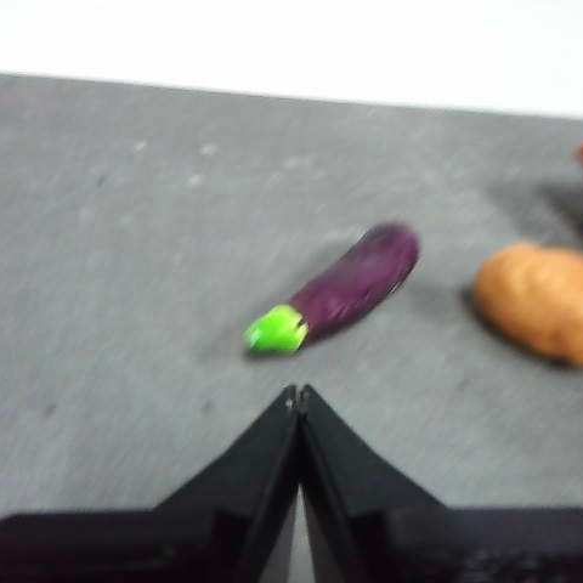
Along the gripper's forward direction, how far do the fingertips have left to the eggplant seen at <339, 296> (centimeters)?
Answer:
18.5 centimeters
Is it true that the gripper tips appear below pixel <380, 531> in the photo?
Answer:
no
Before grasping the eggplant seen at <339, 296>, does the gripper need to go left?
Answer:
no
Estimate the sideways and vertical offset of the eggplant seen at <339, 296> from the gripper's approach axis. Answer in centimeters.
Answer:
2.4 centimeters to the right, 4.3 centimeters down
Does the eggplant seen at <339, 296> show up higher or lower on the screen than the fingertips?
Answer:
higher
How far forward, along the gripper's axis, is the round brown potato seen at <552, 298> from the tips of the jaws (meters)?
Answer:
0.181 meters
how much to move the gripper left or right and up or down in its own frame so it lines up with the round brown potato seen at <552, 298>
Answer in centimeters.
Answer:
14.5 centimeters to the right, 4.2 centimeters down
